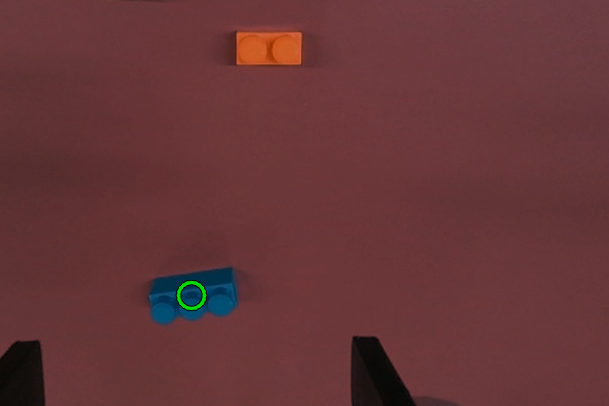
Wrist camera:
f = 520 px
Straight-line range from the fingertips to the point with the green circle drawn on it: 42.5 cm.
